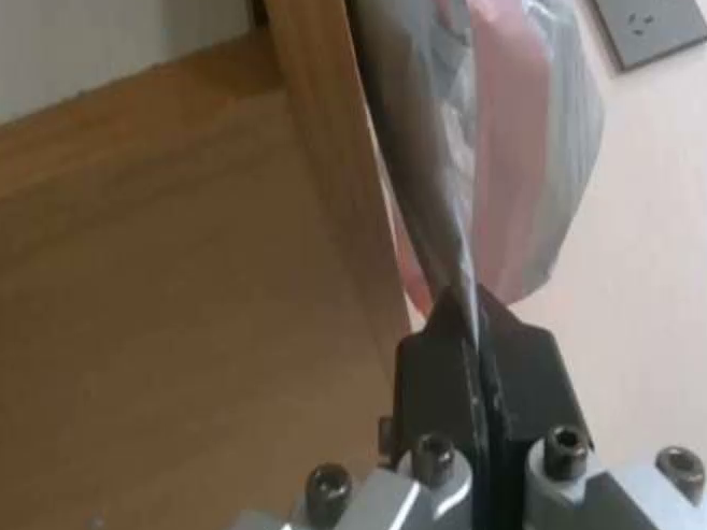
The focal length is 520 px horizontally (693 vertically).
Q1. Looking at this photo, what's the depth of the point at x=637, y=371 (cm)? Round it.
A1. 38cm

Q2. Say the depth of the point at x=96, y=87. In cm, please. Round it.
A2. 11cm

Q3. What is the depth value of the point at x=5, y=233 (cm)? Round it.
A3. 11cm

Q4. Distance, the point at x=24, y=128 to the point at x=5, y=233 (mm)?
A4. 17mm

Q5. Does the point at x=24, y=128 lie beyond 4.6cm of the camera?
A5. yes

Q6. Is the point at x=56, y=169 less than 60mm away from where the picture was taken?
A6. no

